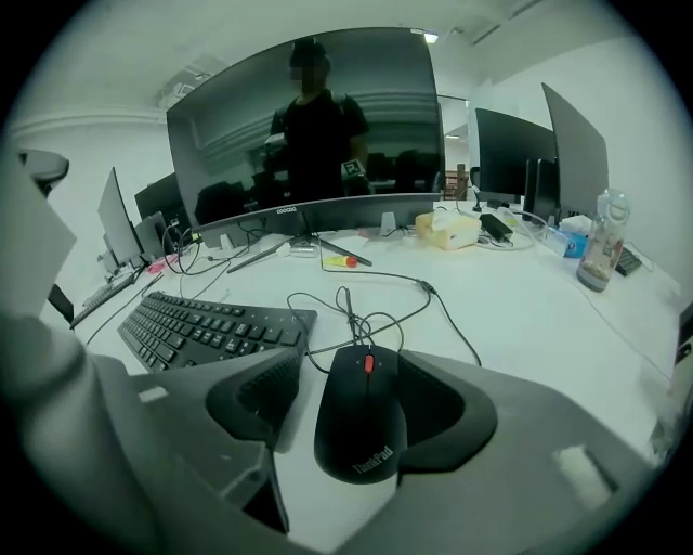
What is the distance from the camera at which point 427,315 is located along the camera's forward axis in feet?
0.584

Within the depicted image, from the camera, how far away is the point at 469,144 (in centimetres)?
196.7

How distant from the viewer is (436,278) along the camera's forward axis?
23.6 cm

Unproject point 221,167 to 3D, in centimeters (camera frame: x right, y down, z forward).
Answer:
(-26.9, -22.3, 25.8)

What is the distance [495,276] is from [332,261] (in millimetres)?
288

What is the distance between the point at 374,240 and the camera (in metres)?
0.384

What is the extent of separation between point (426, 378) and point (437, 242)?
1.034 ft

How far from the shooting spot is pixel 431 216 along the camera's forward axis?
334mm

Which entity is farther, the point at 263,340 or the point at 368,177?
the point at 368,177

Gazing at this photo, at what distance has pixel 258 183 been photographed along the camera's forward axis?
0.280m

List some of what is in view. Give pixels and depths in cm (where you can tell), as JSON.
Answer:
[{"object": "mouse", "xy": [363, 417], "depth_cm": 7.3}, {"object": "white desk", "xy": [521, 315]}, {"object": "big curved monitor", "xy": [303, 130], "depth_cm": 22.8}, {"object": "keyboard", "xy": [206, 324], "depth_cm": 15.0}]

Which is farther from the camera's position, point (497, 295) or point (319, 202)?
point (319, 202)

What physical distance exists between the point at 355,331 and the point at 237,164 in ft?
1.237

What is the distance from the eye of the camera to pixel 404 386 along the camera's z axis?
0.261ft

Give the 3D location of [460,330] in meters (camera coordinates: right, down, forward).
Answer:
(0.124, 0.063, 0.154)

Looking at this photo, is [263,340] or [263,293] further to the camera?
[263,293]

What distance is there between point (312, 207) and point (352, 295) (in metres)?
0.195

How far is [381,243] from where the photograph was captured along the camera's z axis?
0.363 meters
